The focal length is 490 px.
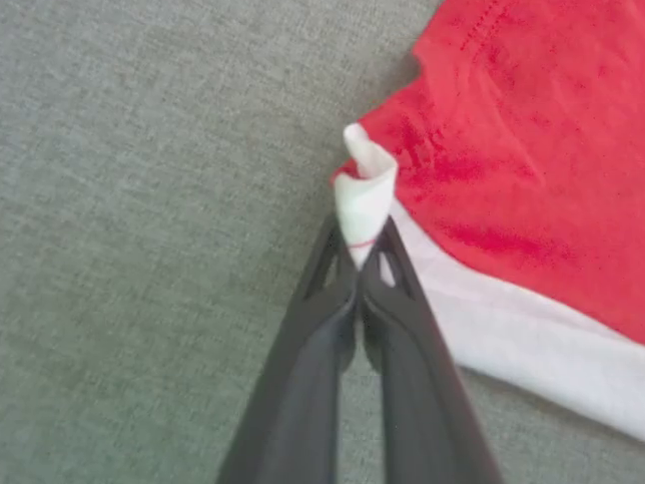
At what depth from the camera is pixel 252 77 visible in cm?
12.8

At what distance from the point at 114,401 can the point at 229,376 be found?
26mm

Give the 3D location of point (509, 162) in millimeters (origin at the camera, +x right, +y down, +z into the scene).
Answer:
(54, -23, 137)

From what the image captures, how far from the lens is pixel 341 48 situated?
134 mm

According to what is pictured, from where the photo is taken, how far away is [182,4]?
0.125 metres

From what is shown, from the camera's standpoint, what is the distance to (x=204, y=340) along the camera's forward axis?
0.120 meters

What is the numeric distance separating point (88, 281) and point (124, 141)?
34 millimetres

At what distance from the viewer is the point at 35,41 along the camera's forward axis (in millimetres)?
116

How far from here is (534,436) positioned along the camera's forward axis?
0.463ft

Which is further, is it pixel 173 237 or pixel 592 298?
pixel 592 298

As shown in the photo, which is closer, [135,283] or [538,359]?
[135,283]

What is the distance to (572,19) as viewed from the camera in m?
0.150

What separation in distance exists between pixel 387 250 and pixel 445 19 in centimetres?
8.7

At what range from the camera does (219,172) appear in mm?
123

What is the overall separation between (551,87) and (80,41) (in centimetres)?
13.5

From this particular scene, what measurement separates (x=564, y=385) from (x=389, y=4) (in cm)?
12.3

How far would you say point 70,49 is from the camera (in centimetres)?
11.7

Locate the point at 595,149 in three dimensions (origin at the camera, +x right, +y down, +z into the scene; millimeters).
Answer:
(86, -29, 148)

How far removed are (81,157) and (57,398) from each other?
0.054 m

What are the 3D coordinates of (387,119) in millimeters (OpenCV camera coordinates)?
(17, -33, 130)

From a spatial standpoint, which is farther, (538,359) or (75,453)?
(538,359)
